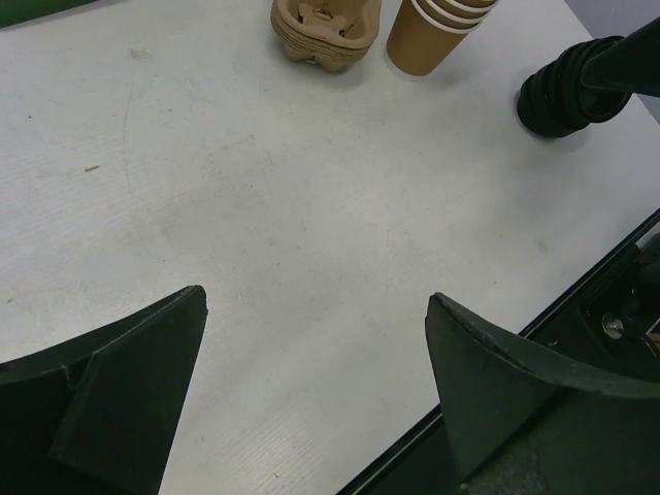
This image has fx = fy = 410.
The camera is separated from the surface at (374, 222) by 42 centimeters.
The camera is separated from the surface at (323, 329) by 37 centimeters.
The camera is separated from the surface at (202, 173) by 38 centimeters.
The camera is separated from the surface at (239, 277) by 36 centimeters.
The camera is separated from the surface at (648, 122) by 59 centimeters.
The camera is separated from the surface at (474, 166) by 47 centimeters.
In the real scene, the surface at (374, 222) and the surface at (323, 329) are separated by 12 centimeters, point to point.
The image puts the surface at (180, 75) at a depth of 40 centimeters.
